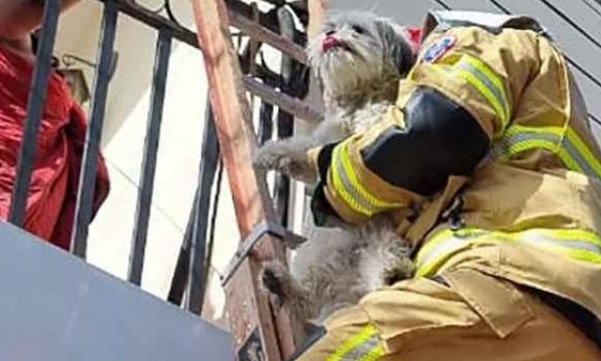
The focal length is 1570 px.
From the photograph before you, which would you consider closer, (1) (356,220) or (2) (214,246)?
(1) (356,220)

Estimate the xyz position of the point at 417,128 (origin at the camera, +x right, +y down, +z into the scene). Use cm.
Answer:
(21, -9, 281)

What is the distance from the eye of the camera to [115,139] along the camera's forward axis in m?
5.45

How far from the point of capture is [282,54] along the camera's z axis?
4.26m

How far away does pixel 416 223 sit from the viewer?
117 inches

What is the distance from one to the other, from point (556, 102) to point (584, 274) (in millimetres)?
450

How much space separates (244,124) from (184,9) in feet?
5.72

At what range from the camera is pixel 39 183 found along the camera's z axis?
426 centimetres

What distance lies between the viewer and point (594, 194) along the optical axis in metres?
2.92

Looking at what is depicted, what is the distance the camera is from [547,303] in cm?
268

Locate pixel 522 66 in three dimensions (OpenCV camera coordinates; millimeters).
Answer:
(423, -218, 2992)

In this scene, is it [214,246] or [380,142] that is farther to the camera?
[214,246]

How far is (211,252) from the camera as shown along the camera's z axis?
13.4 feet

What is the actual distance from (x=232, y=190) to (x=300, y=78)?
85 cm

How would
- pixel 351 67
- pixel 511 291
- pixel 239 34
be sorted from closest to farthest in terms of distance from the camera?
pixel 511 291, pixel 351 67, pixel 239 34

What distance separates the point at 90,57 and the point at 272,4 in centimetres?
213

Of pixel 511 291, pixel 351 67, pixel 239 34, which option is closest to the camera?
pixel 511 291

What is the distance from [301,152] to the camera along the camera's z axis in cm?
325

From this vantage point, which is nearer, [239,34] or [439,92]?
[439,92]

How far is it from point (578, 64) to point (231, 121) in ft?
7.10

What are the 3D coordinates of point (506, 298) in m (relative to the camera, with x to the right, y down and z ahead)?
(0.35, 0.20, 2.66)

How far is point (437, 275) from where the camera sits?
276cm

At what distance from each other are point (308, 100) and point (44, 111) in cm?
74
